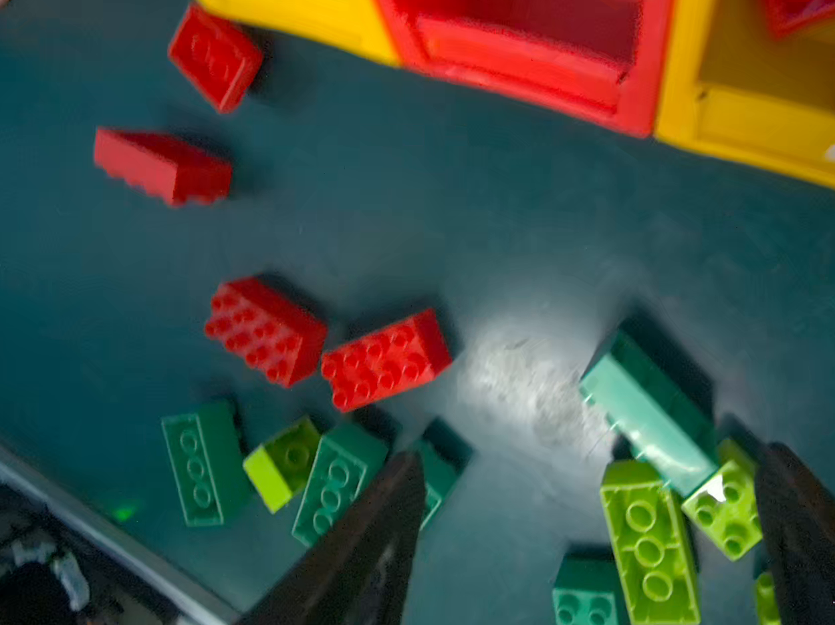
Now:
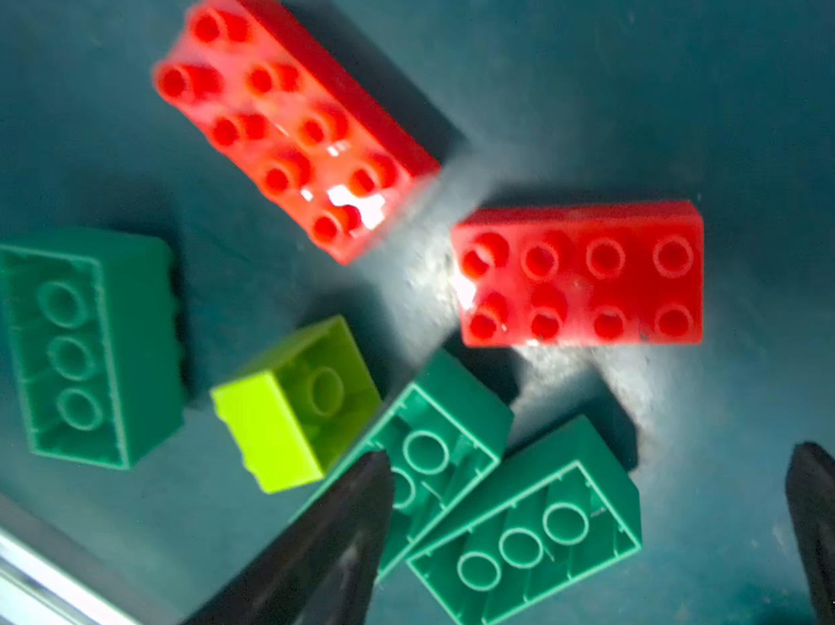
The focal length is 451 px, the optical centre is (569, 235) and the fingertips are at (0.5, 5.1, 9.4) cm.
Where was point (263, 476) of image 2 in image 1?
[269, 504]
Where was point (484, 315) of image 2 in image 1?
[338, 392]
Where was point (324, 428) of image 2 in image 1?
[296, 474]
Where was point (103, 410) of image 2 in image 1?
[211, 494]
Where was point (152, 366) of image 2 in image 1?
[229, 466]
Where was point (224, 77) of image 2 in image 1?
[227, 320]
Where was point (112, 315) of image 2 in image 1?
[206, 441]
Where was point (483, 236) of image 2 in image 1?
[332, 355]
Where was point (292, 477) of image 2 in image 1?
[280, 500]
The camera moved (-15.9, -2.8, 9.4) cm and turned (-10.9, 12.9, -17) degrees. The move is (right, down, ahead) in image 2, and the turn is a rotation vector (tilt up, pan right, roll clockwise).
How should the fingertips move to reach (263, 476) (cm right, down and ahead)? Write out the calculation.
In image 1: (269, 504)
Lens distortion: small
With the camera's turn undone = (269, 504) rotated by (10.9, -12.9, 17) degrees = (61, 319)
Shift in x = 61 - 263 = -202 px
Pixels from centre = 61 - 569 = -508 px
Depth = (focal length * move right - pixels from centre * move ahead) / shift = (451 * (-15.9) - (-508) * 9.4) / (-202) = (-7170.9 - (-4775.2)) / (-202) = -2395.7 / (-202) = 11.9 cm
Right of the camera ~ -8.2 cm
Down from the camera ~ 6.0 cm
From the fingertips = (right, down, depth) - fingertips = (-8.2, 6.0, 11.9) - (0.5, 5.1, 9.4) = (-8.7, 0.9, 2.5) cm
Between the fingers? no
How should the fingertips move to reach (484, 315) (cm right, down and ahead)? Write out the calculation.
In image 1: (338, 392)
Lens distortion: small
With the camera's turn undone = (338, 392) rotated by (10.9, -12.9, 17) degrees = (173, 221)
Shift in x = 173 - 484 = -311 px
Pixels from centre = 173 - 569 = -396 px
Depth = (focal length * move right - pixels from centre * move ahead) / shift = (451 * (-15.9) - (-396) * 9.4) / (-311) = (-7170.9 - (-3722.4)) / (-311) = -3448.5 / (-311) = 11.1 cm
Right of the camera = (x - centre x) * depth / focal length = (484 - 569) * 11.1 / 451 = -2.1 cm
Down from the camera = (y - centre y) * depth / focal length = (315 - 235) * 11.1 / 451 = 2.0 cm
From the fingertips = (right, down, depth) - fingertips = (-2.1, 2.0, 11.1) - (0.5, 5.1, 9.4) = (-2.6, -3.1, 1.7) cm
Between the fingers? no
